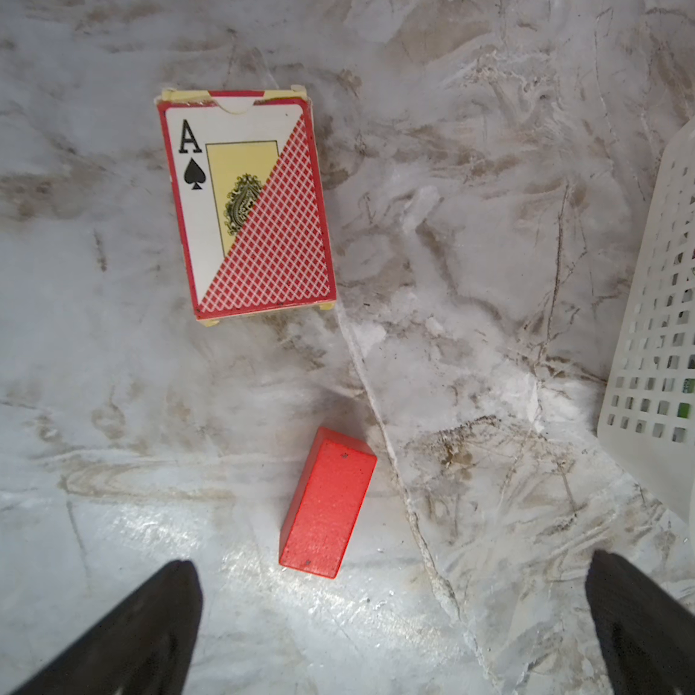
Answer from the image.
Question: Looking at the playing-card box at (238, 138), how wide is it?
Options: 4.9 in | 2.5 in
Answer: 2.5 in

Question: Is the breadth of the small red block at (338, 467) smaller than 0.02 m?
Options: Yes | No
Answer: No

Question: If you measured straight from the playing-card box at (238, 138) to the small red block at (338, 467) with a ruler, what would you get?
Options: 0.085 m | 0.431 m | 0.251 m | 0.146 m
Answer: 0.146 m

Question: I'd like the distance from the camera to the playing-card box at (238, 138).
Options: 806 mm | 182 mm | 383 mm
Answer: 182 mm

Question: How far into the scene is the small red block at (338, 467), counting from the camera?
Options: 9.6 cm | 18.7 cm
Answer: 18.7 cm

